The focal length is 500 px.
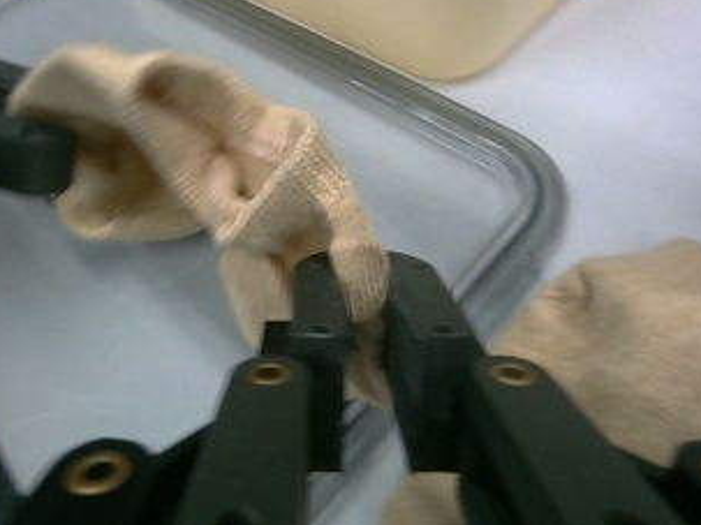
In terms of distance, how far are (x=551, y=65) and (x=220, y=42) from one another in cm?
13.5

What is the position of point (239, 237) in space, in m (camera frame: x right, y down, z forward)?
(-0.024, -0.005, 0.105)

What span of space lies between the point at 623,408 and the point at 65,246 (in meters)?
0.168

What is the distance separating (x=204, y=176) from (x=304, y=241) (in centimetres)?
2.5

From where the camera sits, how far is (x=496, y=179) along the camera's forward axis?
0.531 feet

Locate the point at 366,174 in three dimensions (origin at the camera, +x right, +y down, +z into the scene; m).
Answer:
(0.005, -0.029, 0.169)

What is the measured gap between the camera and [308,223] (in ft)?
0.338

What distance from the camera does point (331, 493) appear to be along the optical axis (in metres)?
0.120

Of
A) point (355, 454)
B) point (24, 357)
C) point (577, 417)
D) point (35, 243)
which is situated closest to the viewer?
point (577, 417)

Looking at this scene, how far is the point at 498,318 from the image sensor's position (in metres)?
0.138

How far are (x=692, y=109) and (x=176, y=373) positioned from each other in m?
0.181

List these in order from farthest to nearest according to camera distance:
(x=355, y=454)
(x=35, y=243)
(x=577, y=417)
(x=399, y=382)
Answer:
(x=35, y=243) > (x=355, y=454) > (x=399, y=382) > (x=577, y=417)

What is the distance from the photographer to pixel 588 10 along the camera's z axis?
0.654ft

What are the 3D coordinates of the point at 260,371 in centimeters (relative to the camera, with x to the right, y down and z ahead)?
(-1.3, 1.5, 6.9)

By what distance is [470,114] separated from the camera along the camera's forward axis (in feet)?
0.578

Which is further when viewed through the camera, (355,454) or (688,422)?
(355,454)

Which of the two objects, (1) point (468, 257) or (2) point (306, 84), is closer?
(1) point (468, 257)

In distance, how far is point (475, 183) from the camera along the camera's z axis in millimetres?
162

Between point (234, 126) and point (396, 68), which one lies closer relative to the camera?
point (234, 126)

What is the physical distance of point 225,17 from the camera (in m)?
0.225

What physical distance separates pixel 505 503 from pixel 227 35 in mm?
216

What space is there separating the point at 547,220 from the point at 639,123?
0.169 feet

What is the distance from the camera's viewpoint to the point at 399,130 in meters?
0.177
